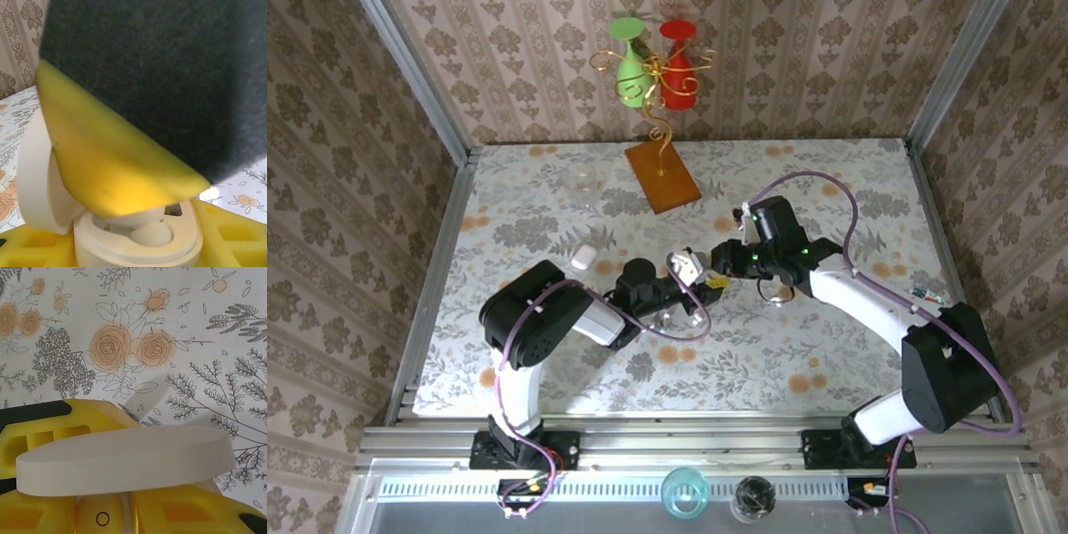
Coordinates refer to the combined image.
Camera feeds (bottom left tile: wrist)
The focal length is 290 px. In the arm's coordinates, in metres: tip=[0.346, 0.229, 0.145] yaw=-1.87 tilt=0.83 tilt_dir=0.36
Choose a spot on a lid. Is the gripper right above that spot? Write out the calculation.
Lid: at (127, 461)
Going straight down, the gripper lands at: (102, 484)
Gap right in the picture ≈ 0.021 m
Gap up in the picture ≈ 0.010 m
Picture right, in the arm's axes = (cos(yaw), sin(yaw)) = (cos(-1.87), sin(-1.87)) = (-0.295, -0.956)
Picture up, in the arm's axes = (-sin(yaw), cos(yaw)) = (0.956, -0.295)
Move = gap right × picture right + gap up × picture up = 0.021 × (-0.295, -0.956) + 0.010 × (0.956, -0.295) = (0.003, -0.023) m
Goal = tip + move = (0.346, 0.229) + (0.003, -0.023) = (0.349, 0.206) m
Length of the move = √(0.003² + (-0.023)²) = 0.023 m
Lined up (within 0.02 m)? 0.023 ≥ 0.02, so no
